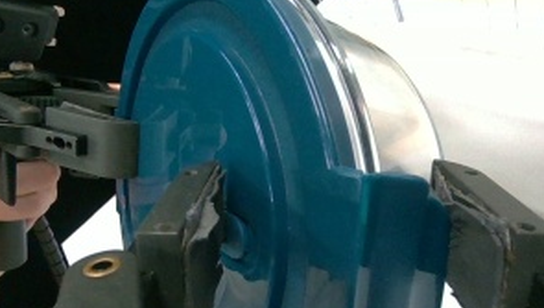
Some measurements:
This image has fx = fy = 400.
- Point to the dark blue lid.
- x=225, y=85
